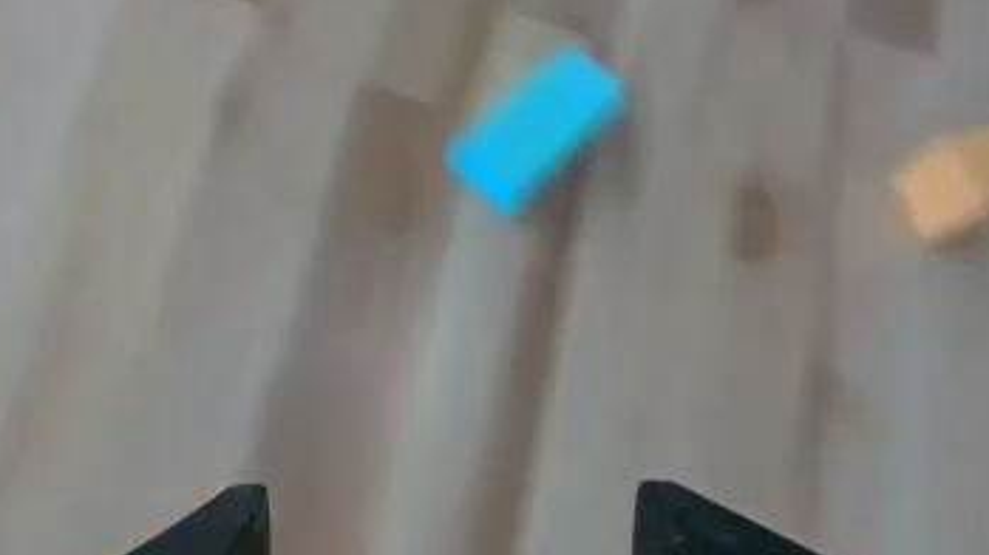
Looking at this shot, are the fingertips on the right side of the teal block seen at 559,109?
[a] No
[b] Yes
a
Which vertical direction, in this photo, should the gripper move to put distance between itself and the teal block seen at 559,109?
[a] up
[b] down
b
